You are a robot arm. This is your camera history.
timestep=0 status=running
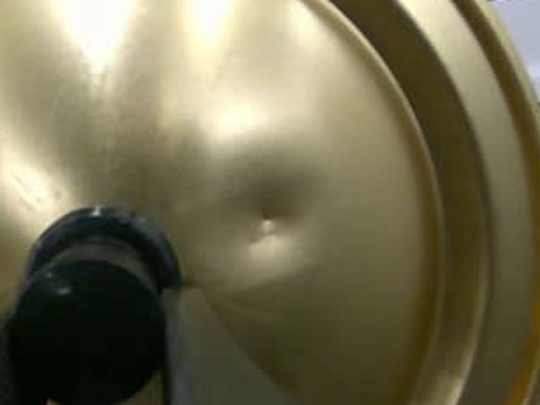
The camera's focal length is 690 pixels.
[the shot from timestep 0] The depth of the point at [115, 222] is 5.2in.
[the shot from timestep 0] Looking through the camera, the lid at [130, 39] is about 5.5in away.
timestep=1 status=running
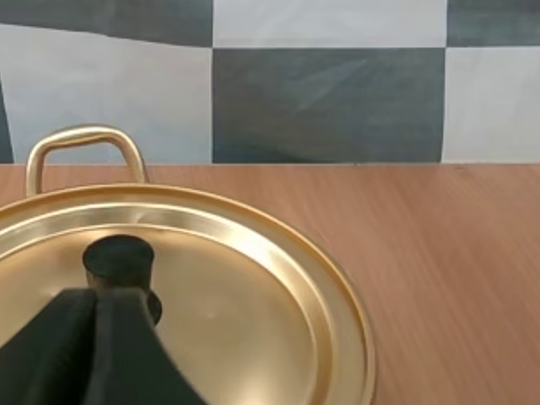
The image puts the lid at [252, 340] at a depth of 9.6in.
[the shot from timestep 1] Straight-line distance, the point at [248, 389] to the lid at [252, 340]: 0.9in.
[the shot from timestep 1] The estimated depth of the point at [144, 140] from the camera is 18.8in.
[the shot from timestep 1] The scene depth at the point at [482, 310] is 14.2in.
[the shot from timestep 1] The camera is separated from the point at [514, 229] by 16.7in.
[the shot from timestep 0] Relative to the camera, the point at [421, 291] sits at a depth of 6.2in.
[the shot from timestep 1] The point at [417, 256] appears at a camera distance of 15.6in.
